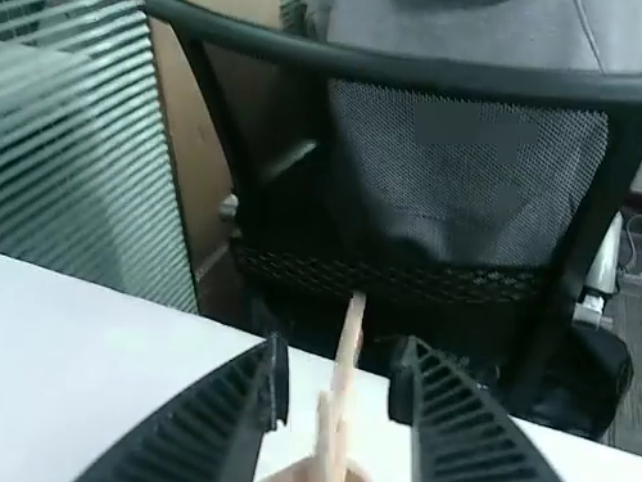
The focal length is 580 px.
Is the point at column 554, row 444 less than 0.7 m away from where the picture was taken? (Y/N)
Answer: Y
Is the point at column 444, row 127 less than 0.3 m away from where the picture was taken? (Y/N)
Answer: N
Is the point at column 595, row 148 less than 0.3 m away from where the picture was taken? (Y/N)
Answer: N
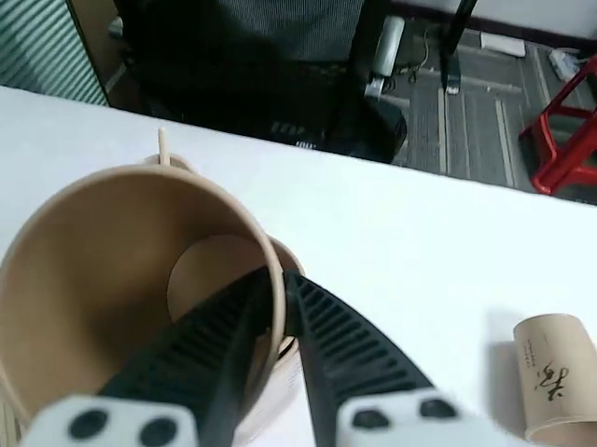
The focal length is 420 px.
Is the point at column 508, row 255 less than 1 m away from where the picture was taken? (Y/N)
Answer: Y
Is the point at column 240, row 19 less than 0.95 m away from where the picture was taken? (Y/N)
Answer: Y
Is the point at column 558, row 265 less than 0.3 m away from where the picture was taken? (Y/N)
Answer: N
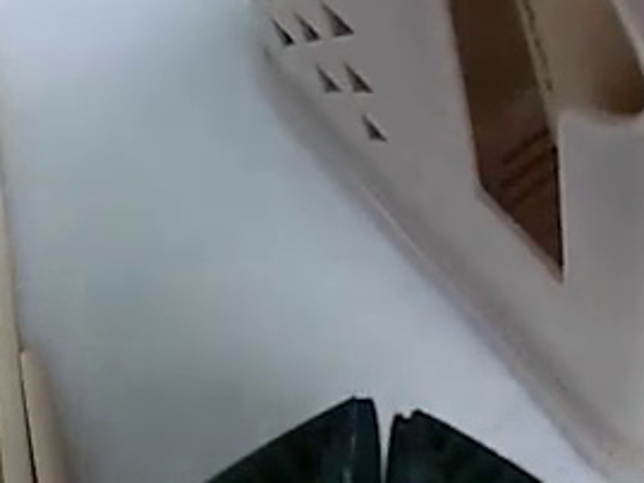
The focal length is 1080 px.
Is the point at column 365, row 335 less than 0.44 m away from where the picture was taken? (Y/N)
Answer: Y
Is the point at column 56, row 13 less than 0.16 m away from where the picture was taken? (Y/N)
Answer: N
Is the point at column 544, row 10 less than 0.07 m away from where the picture was taken? (Y/N)
Answer: N
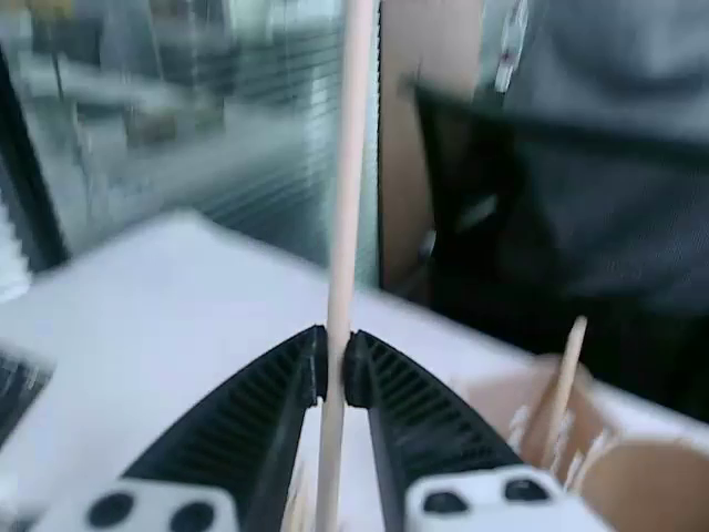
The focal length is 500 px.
Is the point at column 141, row 147 less than 1.5 m away from where the picture was taken? (Y/N)
Answer: Y
Is the point at column 168, row 508 less than 0.16 m away from where the picture was taken? (Y/N)
Answer: Y
Is the point at column 551, row 173 less than 0.3 m away from where the picture was taken? (Y/N)
Answer: N
